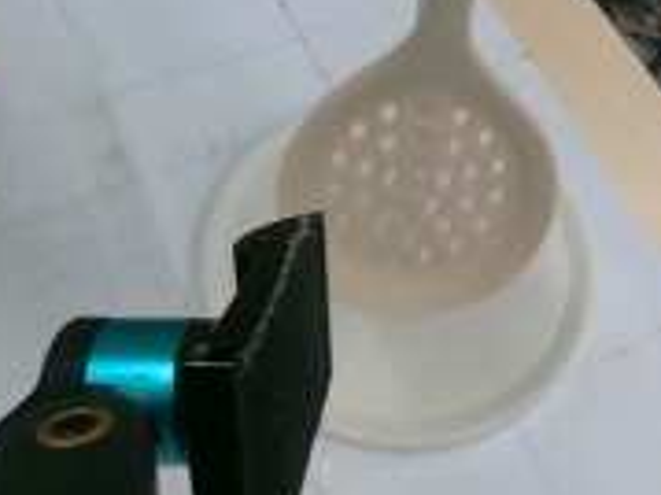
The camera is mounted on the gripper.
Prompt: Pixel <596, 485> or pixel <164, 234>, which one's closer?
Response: pixel <596, 485>

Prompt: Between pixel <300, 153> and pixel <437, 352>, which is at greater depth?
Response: pixel <437, 352>

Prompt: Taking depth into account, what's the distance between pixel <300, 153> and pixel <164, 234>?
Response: around 169 millimeters

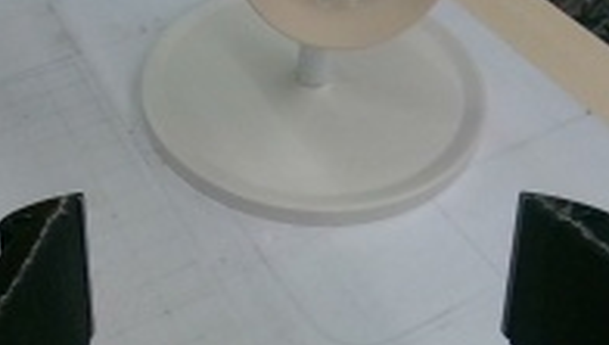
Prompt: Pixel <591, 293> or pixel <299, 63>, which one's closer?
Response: pixel <591, 293>

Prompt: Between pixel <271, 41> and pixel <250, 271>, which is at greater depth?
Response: pixel <271, 41>

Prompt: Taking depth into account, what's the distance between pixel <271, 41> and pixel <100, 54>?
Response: around 112 millimeters

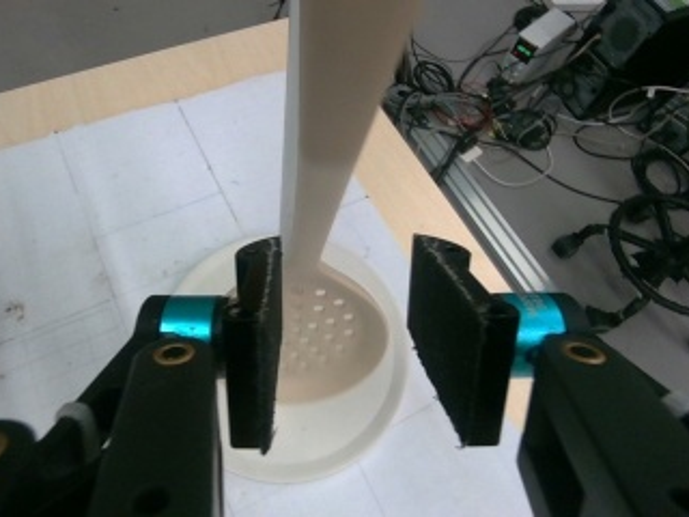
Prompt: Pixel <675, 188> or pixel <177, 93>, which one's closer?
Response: pixel <177, 93>

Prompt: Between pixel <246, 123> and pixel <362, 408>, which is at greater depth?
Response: pixel <246, 123>

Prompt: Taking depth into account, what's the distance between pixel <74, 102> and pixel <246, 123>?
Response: around 197 millimeters

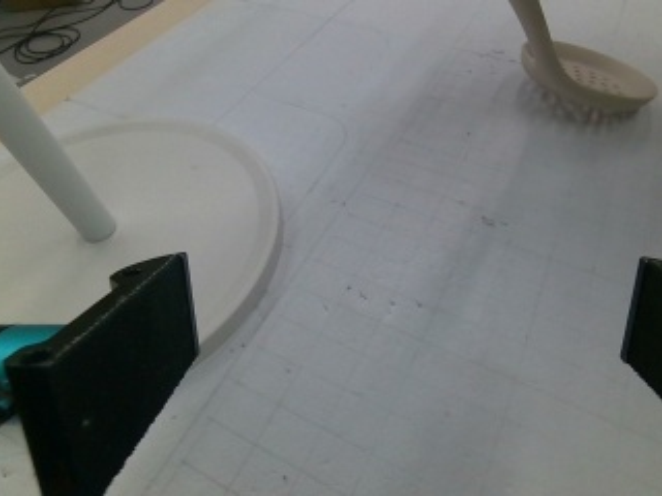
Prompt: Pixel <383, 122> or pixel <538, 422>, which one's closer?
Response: pixel <538, 422>

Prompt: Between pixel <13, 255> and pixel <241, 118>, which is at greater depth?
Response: pixel <241, 118>

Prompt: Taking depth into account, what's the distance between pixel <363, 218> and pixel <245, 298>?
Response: around 89 millimeters

